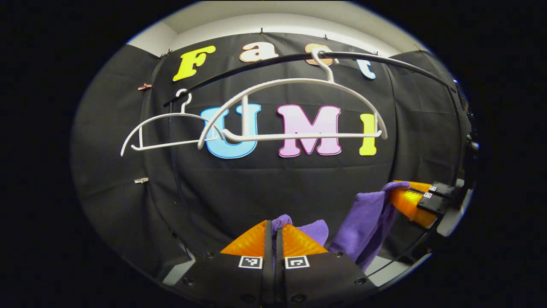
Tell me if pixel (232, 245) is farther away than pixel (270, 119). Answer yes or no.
no
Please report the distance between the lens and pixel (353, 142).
660 millimeters
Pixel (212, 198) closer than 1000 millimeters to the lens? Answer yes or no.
yes
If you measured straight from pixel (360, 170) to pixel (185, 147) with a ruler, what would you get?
1004 millimeters
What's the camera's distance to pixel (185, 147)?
623 millimeters
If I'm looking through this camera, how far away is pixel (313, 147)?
644 millimeters
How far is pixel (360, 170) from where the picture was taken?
692 millimeters
